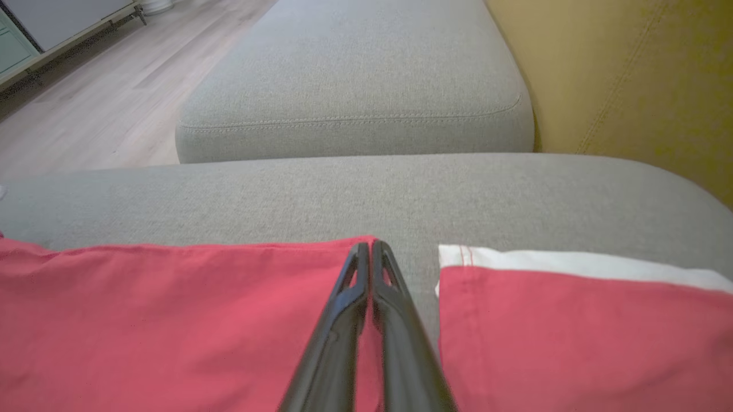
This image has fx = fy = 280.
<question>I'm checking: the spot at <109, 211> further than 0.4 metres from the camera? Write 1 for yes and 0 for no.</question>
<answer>0</answer>
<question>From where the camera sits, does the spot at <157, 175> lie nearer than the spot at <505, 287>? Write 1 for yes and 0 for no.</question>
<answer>0</answer>
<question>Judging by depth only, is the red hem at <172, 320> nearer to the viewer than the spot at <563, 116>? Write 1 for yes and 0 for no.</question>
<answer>1</answer>
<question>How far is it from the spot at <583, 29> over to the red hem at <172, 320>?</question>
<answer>Roughly 0.453 metres in a straight line.</answer>
